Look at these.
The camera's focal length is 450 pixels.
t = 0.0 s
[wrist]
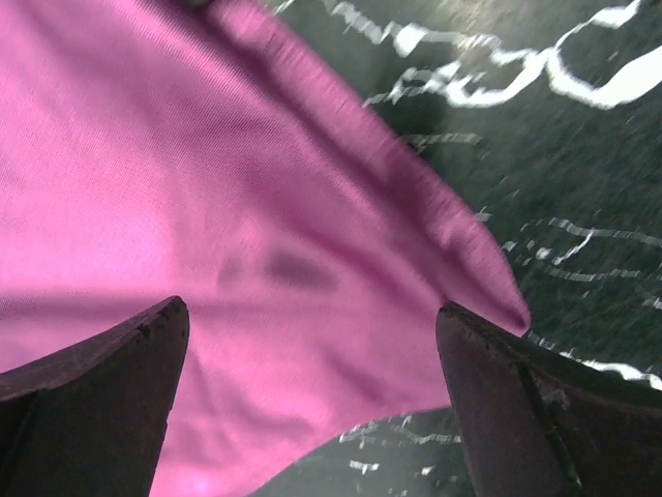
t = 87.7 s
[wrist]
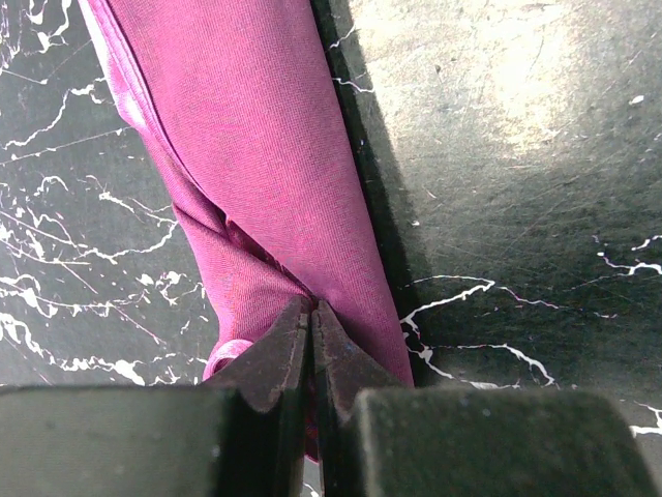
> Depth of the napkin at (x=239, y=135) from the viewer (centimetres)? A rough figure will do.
13 centimeters
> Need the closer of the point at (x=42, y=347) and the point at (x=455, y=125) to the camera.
The point at (x=455, y=125)
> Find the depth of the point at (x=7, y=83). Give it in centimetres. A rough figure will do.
24 centimeters
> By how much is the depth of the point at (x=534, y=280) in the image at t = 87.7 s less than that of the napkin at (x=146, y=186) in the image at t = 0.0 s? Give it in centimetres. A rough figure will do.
4 centimeters
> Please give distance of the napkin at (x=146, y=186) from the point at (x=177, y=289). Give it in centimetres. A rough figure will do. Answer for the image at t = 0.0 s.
5 centimeters
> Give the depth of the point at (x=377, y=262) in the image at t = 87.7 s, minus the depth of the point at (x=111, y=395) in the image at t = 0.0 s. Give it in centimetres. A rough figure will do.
4 centimeters
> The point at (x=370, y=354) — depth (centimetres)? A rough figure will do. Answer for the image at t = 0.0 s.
20 centimeters
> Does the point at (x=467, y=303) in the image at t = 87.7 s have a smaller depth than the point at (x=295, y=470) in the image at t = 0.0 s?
Yes
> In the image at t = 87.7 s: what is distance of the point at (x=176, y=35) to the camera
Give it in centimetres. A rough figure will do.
13 centimeters
